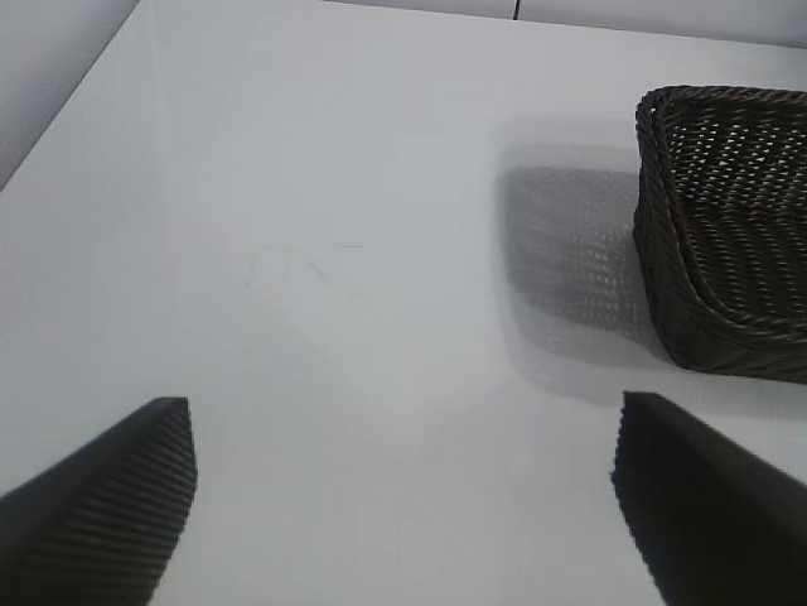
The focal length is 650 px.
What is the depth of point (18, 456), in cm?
34.9
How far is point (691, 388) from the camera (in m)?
0.409
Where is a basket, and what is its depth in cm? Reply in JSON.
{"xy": [721, 211], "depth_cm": 49.5}
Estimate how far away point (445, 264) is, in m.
0.459
